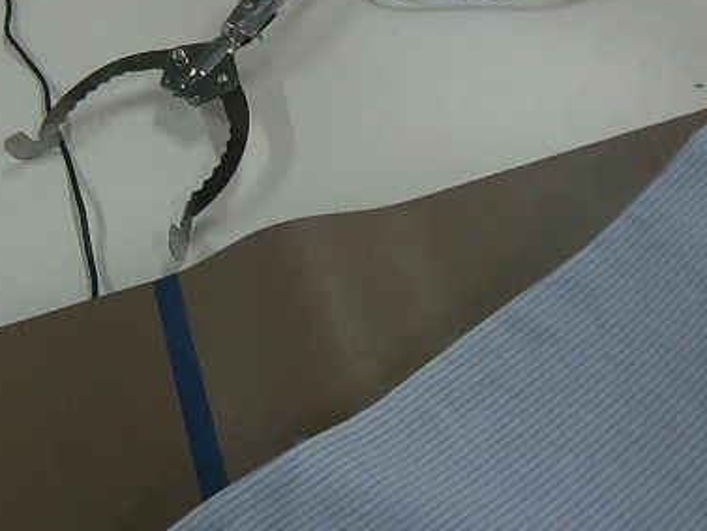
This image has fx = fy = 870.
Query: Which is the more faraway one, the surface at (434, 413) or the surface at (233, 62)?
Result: The surface at (233, 62).
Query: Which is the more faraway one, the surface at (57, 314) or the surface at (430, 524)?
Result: The surface at (57, 314).
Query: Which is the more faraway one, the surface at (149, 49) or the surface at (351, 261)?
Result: The surface at (149, 49).
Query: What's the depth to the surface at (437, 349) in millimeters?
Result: 318 mm.
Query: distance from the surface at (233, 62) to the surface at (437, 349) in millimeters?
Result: 269 mm.
